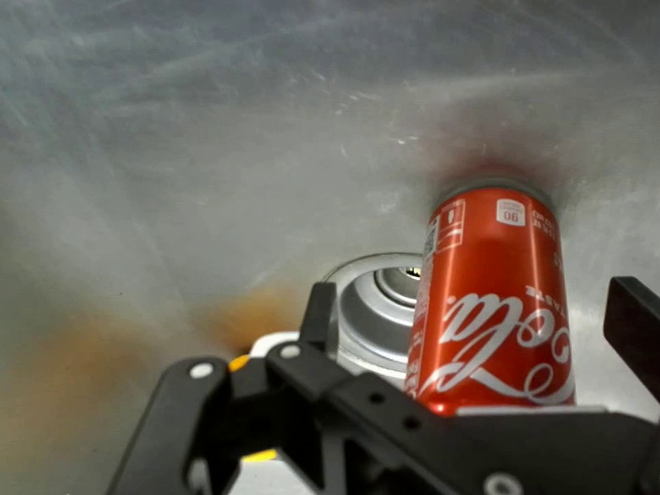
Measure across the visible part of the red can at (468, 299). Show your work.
Actual size ~ 5.4 cm
Edge pixels: (416, 304), (565, 292)
Size in pixels = sqrt((565 - 416)**2 + (304 - 292)**2) = 149 px
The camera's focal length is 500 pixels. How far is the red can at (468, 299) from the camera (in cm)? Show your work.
Distance from the camera = focal length * actual size / size in pixels = 500 * 5.4 / 149 = 18.1 cm
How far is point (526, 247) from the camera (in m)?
0.183
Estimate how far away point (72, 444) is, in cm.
26.8
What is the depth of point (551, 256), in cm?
18.9
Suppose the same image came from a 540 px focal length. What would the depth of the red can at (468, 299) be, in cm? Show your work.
Distance from the camera = focal length * actual size / size in pixels = 540 * 5.4 / 149 = 19.6 cm
